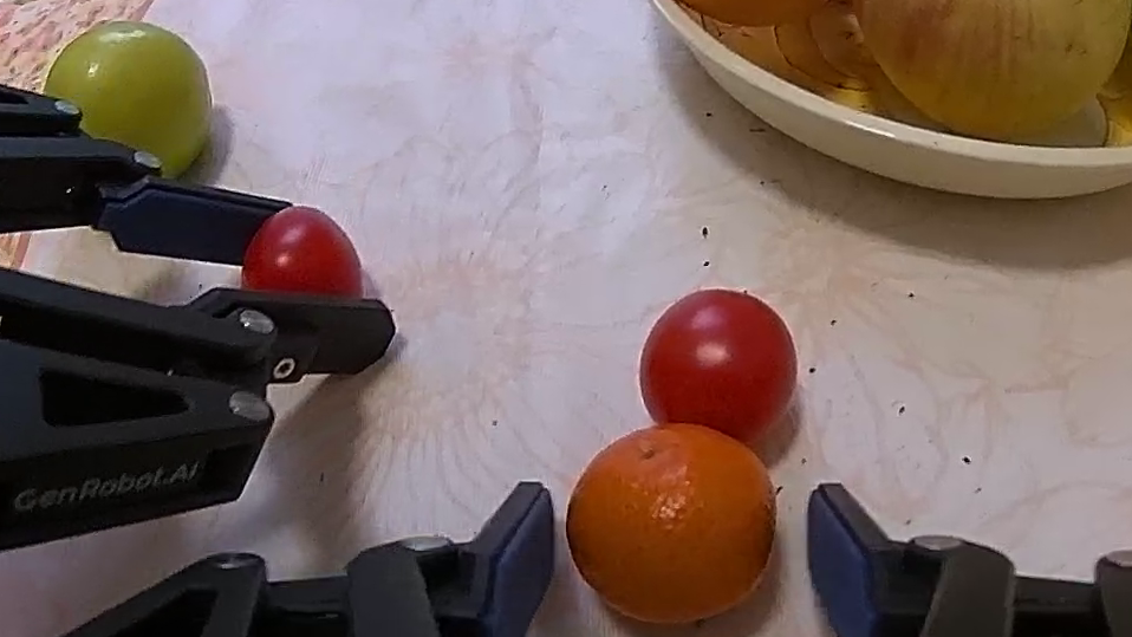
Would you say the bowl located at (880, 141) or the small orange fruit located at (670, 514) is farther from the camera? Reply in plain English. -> That would be the bowl.
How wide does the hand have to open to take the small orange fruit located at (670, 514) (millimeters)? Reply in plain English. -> 32 mm or so.
